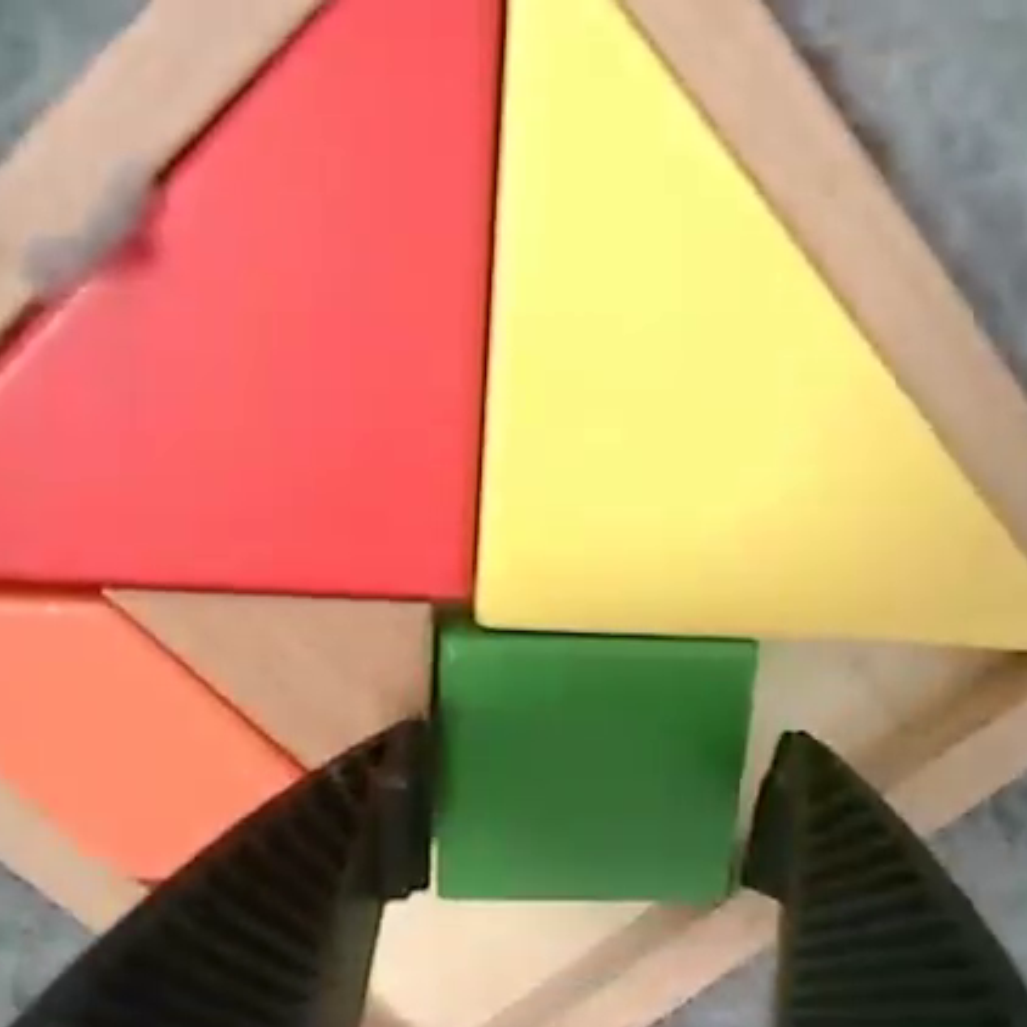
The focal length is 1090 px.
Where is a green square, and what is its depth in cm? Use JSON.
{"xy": [592, 762], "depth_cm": 12.6}
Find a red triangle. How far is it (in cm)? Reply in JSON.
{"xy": [254, 339], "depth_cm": 10.9}
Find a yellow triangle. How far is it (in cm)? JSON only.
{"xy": [702, 414], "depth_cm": 11.3}
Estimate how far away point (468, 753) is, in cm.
12.5
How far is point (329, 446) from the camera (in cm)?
11.3
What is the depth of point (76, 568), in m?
0.12
